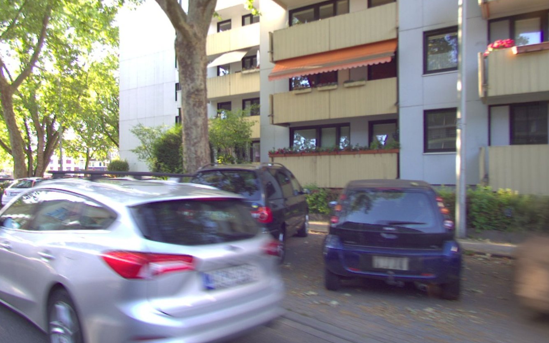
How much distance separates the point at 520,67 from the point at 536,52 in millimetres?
504

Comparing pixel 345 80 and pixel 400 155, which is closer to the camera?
pixel 400 155

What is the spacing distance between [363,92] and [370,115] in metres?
1.86

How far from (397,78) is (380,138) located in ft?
7.31

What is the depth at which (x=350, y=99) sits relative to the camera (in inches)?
655

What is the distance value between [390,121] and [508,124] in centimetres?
463

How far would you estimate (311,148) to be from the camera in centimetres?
1720

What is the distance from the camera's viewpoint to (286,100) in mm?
17915

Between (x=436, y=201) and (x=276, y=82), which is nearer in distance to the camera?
(x=436, y=201)

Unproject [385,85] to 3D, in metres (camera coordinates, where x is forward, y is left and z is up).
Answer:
(16.00, -4.13, 3.17)

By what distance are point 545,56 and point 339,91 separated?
263 inches

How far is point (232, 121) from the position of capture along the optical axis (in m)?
19.2

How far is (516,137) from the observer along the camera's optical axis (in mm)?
14103

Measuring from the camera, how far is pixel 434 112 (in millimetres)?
17028

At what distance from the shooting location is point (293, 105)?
17746 millimetres

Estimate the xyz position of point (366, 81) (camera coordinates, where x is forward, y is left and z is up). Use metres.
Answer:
(16.35, -3.50, 3.39)

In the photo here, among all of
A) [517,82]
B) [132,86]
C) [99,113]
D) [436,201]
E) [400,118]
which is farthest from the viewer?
[99,113]

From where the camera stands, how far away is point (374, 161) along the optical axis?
16197mm

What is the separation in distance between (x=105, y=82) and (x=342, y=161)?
3833 cm

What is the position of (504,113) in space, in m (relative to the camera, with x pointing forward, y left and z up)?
(14.28, -7.45, 1.86)

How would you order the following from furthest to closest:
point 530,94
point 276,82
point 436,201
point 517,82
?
point 276,82
point 530,94
point 517,82
point 436,201

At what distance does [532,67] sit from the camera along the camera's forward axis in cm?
1235

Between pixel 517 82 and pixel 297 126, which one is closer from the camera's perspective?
pixel 517 82
